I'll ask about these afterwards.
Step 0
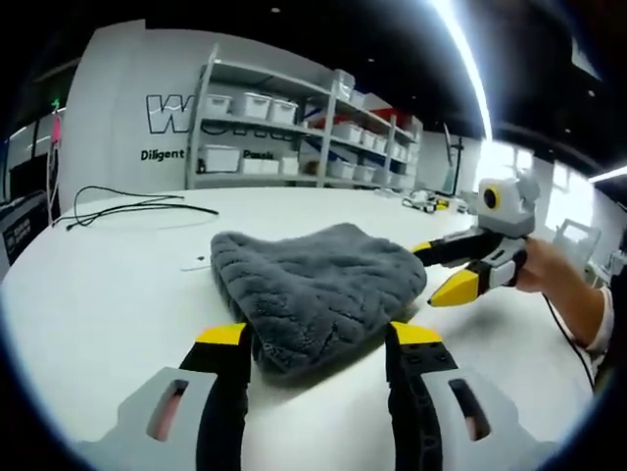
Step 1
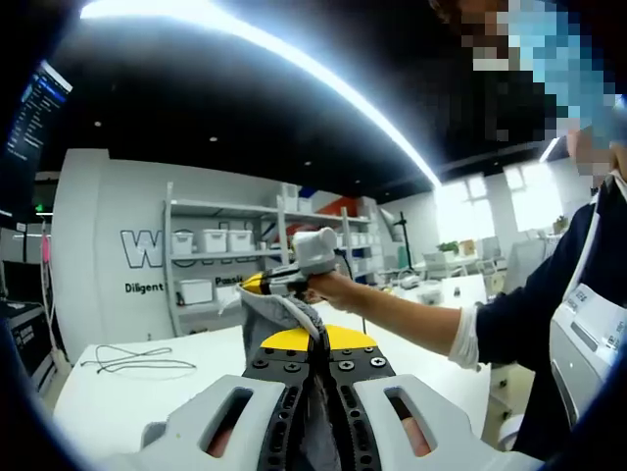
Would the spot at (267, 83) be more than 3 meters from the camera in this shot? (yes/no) No.
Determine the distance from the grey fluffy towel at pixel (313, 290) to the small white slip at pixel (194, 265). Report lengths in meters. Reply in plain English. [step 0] Estimated: 0.186 meters.
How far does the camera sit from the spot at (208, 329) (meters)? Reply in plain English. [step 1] About 2.266 meters.
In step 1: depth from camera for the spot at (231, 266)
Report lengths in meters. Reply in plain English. The spot at (231, 266) sits about 2.811 meters away.
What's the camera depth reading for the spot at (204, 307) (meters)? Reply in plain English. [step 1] It's about 1.936 meters away.
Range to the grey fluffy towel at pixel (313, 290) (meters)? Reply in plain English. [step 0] 0.138 meters, roughly.
